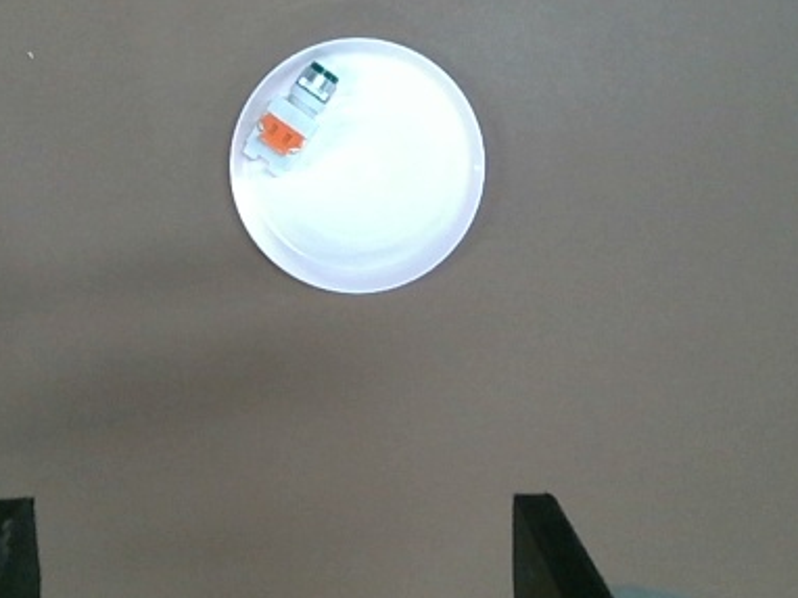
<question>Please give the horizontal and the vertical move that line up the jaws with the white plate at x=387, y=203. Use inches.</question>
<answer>2.3 inches to the right, 0.7 inches up</answer>
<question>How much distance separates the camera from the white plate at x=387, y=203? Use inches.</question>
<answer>About 23.8 inches</answer>
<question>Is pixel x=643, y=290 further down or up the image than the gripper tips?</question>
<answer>Up</answer>
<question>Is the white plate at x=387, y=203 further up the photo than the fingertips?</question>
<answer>Yes</answer>
